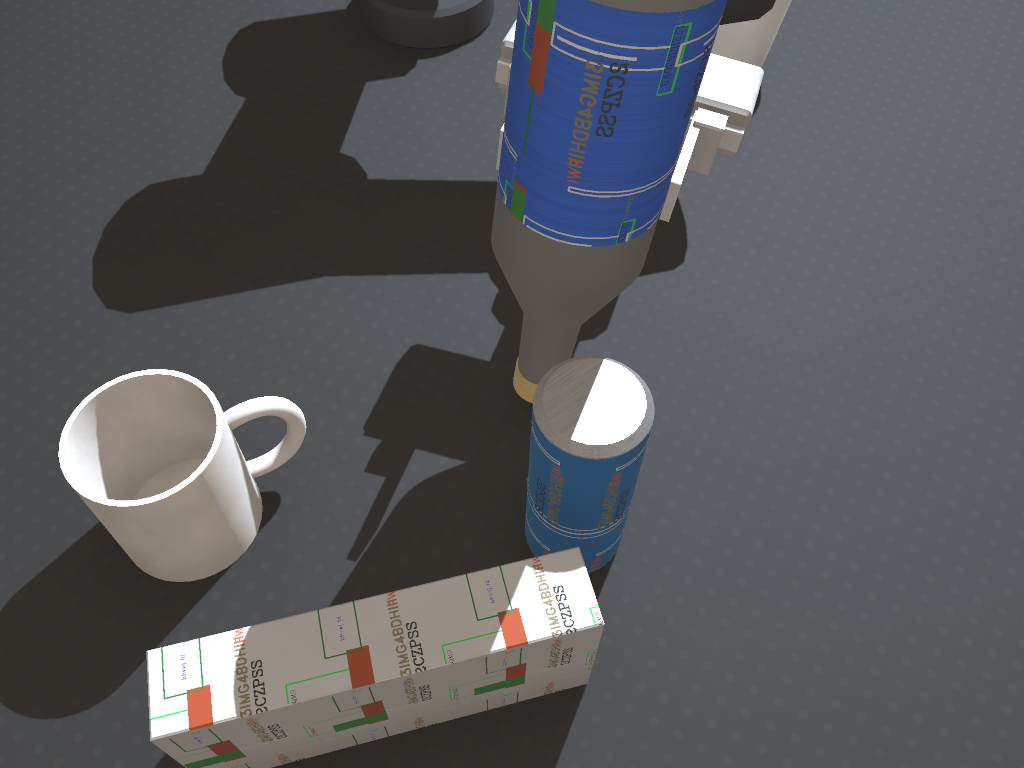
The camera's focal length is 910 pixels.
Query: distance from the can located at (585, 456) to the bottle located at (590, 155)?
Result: The distance is about 12.3 cm.
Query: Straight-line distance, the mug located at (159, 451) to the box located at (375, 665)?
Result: Straight line: 20.6 cm.
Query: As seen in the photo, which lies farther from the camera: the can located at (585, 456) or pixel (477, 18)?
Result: Probably pixel (477, 18).
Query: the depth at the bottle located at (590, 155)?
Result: Its depth is about 35.6 cm.
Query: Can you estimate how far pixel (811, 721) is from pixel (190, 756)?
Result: Close to 29.1 cm.
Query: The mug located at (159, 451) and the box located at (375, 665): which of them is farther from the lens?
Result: The mug lies farther out.
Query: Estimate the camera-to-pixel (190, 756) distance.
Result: Looks like 38.8 cm.
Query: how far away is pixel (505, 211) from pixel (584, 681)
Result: Close to 23.3 cm.
